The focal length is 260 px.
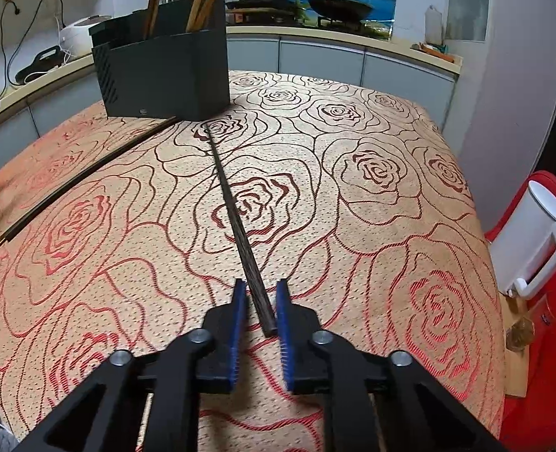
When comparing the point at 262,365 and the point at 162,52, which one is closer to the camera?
the point at 262,365

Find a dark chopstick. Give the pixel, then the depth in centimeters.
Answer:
(234,211), 17.2 centimeters

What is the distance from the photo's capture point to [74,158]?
230 millimetres

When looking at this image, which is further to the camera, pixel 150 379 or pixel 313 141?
pixel 313 141

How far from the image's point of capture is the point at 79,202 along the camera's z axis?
173 mm

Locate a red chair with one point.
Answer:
[555, 349]

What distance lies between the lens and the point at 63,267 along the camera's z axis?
127 millimetres

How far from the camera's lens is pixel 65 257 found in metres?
0.13

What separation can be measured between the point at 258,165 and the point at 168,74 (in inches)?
6.85

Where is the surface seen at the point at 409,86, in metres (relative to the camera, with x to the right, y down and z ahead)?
(0.527, -0.547, 0.807)

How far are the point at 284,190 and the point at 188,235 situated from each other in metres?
0.08

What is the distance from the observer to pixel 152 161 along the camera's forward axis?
0.22m

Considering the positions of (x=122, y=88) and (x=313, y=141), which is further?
(x=122, y=88)

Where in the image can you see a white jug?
[534,236]

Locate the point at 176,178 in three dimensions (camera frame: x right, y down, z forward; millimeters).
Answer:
(-83, -39, 197)

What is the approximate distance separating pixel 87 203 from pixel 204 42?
211mm

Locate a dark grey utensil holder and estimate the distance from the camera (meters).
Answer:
[163,74], 0.247 meters

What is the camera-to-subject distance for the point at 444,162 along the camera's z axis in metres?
0.25

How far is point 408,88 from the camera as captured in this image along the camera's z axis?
81.5cm

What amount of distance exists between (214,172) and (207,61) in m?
0.15

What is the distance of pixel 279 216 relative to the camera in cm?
17.1
